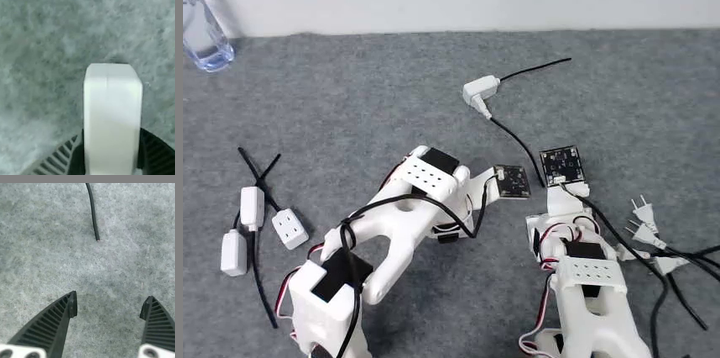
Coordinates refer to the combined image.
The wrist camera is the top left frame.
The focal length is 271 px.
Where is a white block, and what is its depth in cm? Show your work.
Location: (113, 116)
Edge pixels: (84, 130), (139, 130)
Apparent size = 139 - 84 = 55 px
Actual size ≈ 2.2 cm
Depth = focal length * actual size / apparent size = 271 * 2.2 / 55 = 10.8 cm
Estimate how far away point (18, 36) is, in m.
0.124
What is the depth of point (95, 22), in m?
0.121
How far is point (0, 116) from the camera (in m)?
0.139
